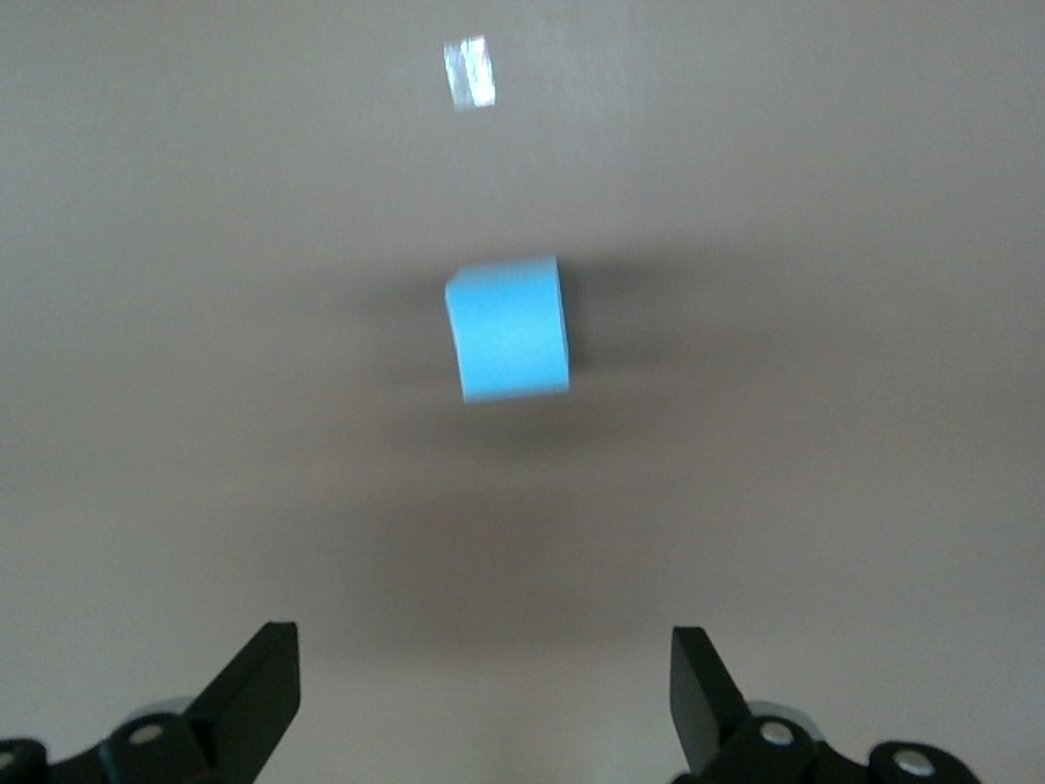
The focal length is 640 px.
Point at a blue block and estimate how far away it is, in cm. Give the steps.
Location: (506, 306)
Edges: (453, 336), (564, 323)
Apparent span = √((564 − 453)² + (336 − 323)²) = 112 px
Actual span ≈ 5.7 cm
Depth = focal length × actual span / apparent span = 640 × 5.7 / 112 = 32.6 cm
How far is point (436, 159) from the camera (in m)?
0.361
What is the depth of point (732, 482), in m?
0.435
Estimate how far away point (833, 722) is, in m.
0.517
